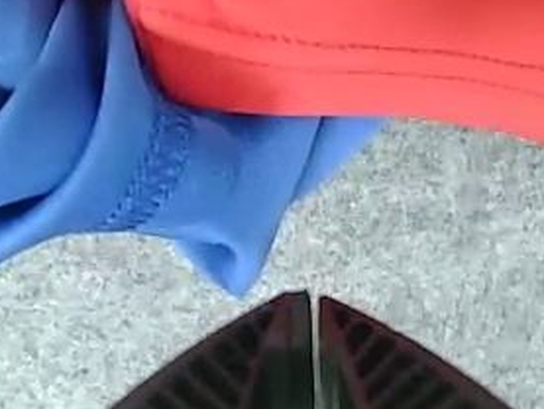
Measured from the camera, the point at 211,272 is 7.6 inches away.
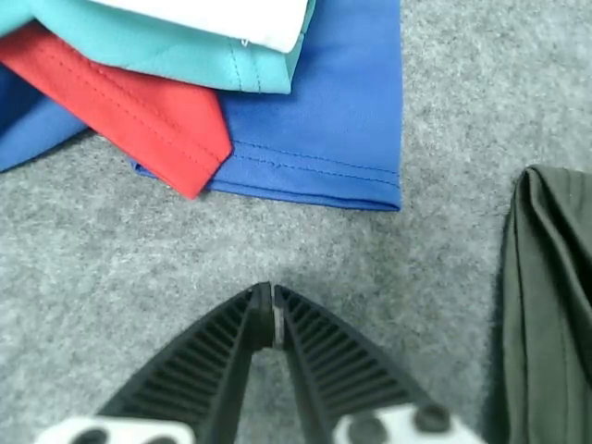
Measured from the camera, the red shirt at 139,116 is 5.5 inches away.
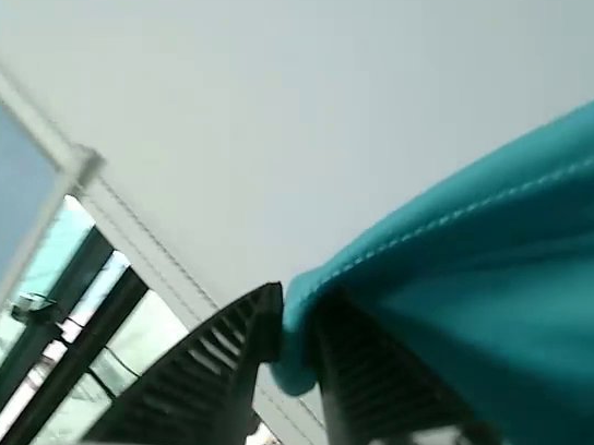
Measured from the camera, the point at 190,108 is 21.0 inches away.
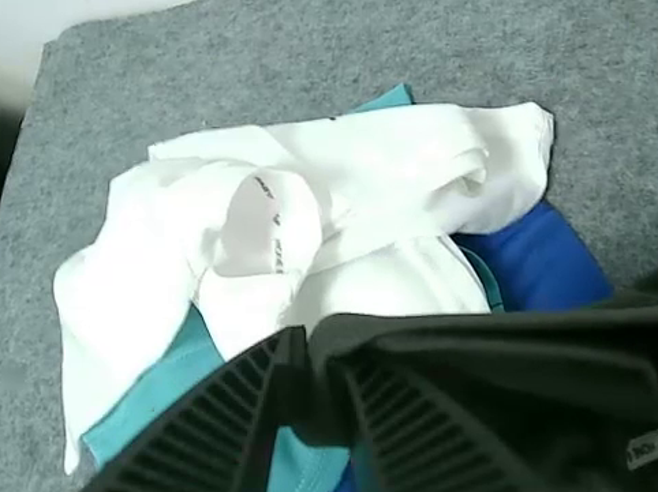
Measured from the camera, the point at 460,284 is 10.5 inches away.
